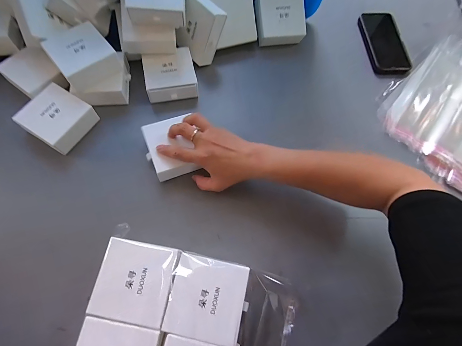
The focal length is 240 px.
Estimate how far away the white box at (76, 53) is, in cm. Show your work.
Opposite edges: (63, 31), (102, 81)
Real size across the view: about 11.1 cm
Size in pixels = sqrt((102 - 63)^2 + (81 - 31)^2) = 63 px
Distance = focal length * real size / size in pixels = 240 * 11.1 / 63 = 42.3 cm
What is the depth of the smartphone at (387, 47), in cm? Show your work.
Opposite edges: (373, 12), (395, 75)
Real size across the view: about 14.8 cm
Size in pixels = sqrt((395 - 373)^2 + (75 - 12)^2) = 67 px
Distance = focal length * real size / size in pixels = 240 * 14.8 / 67 = 53.0 cm
